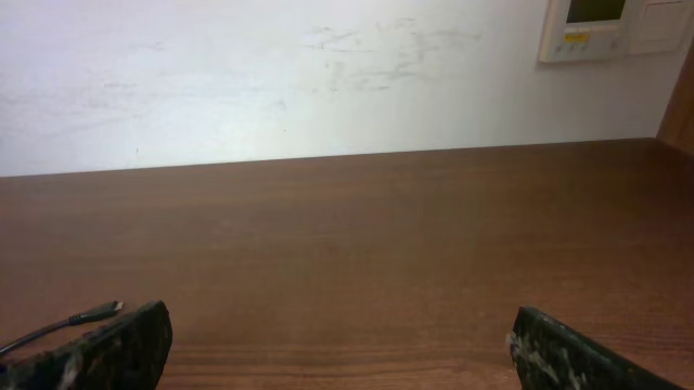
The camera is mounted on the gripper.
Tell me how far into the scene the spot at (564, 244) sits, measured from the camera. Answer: The depth is 15.1 in.
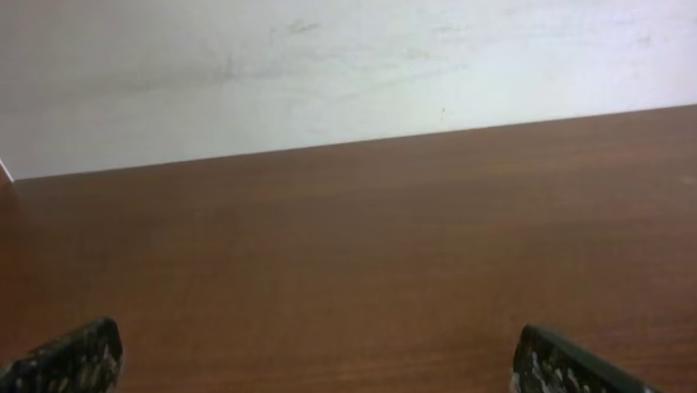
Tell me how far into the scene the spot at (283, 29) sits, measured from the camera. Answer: The depth is 21.3 in.
